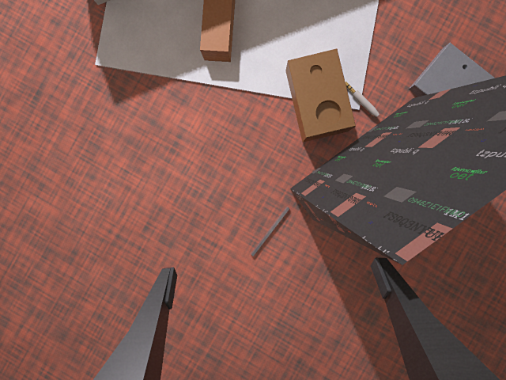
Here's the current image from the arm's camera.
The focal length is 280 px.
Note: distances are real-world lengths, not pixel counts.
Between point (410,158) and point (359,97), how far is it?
0.127 meters
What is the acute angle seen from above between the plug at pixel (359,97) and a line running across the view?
46°
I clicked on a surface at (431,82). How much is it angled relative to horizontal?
0°
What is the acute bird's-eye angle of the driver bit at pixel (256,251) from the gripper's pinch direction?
50°
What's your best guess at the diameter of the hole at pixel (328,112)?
0.024 meters
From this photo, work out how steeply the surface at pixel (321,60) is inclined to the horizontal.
1°
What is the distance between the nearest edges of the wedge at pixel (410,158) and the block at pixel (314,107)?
0.012 meters
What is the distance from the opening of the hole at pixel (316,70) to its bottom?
0.003 meters
